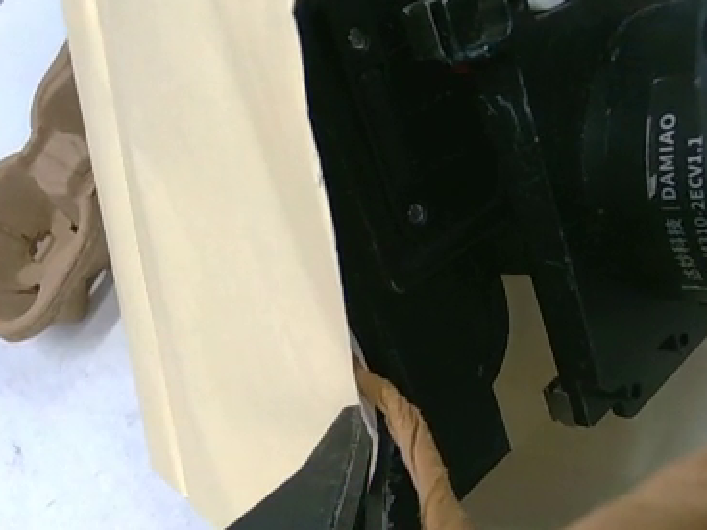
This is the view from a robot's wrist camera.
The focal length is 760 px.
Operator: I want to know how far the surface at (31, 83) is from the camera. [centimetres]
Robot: 58.6 centimetres.
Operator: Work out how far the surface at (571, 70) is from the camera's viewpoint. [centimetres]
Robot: 13.2 centimetres.
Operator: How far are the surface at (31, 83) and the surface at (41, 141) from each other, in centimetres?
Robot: 12.4 centimetres.
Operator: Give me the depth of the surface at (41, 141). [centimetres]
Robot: 48.5 centimetres.
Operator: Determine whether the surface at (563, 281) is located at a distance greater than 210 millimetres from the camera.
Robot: No.
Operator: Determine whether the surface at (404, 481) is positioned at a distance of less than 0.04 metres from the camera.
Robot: No.
